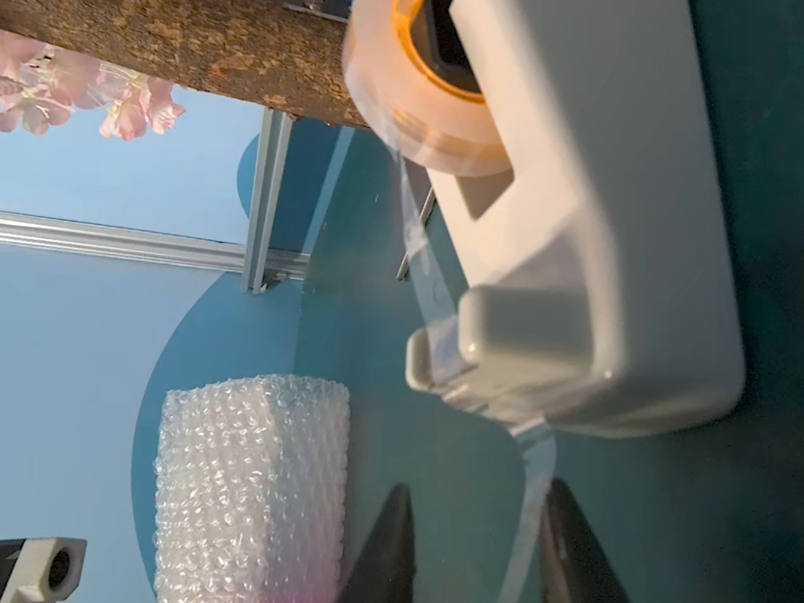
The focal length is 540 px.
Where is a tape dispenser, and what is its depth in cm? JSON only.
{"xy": [596, 135], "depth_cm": 9.1}
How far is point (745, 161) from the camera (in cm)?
9.6
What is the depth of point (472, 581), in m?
0.168
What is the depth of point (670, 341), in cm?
8.2
